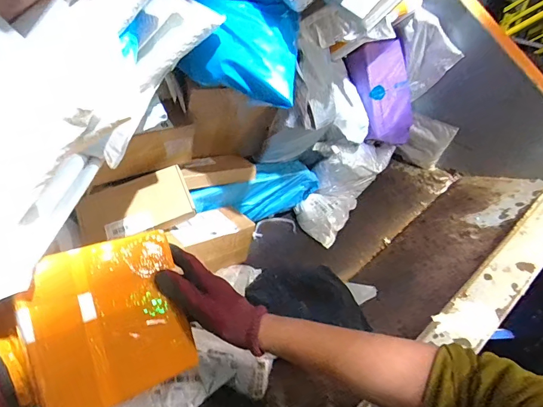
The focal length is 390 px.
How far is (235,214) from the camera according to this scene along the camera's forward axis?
0.78m

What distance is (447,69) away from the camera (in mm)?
845

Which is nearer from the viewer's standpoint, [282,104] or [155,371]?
[155,371]

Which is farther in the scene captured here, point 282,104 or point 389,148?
point 389,148

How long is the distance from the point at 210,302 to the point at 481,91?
0.72 m

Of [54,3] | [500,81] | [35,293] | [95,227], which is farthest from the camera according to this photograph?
[500,81]

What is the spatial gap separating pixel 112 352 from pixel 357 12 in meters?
0.49

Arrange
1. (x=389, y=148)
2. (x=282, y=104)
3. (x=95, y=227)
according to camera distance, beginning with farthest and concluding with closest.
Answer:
(x=389, y=148)
(x=95, y=227)
(x=282, y=104)

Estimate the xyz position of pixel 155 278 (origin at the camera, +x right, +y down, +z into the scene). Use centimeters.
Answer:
(-12.6, 8.1, 41.4)

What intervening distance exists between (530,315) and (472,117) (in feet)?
1.34

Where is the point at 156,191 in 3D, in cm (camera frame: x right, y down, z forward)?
(-19.8, -2.1, 65.1)

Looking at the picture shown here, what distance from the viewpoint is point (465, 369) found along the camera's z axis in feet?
1.20

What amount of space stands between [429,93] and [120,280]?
31.19 inches

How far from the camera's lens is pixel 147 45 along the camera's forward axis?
1.521 ft

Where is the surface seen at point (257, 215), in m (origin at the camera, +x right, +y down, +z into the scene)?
(-0.031, 0.027, 0.850)

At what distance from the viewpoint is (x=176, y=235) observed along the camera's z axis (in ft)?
2.17

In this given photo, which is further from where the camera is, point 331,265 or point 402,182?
point 402,182

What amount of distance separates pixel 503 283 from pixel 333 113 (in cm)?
40.1

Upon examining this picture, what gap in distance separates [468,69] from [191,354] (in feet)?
2.49

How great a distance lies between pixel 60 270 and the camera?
360 millimetres

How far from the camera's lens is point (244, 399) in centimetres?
57.9

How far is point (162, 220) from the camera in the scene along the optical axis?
62.8cm

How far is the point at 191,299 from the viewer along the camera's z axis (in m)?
0.41
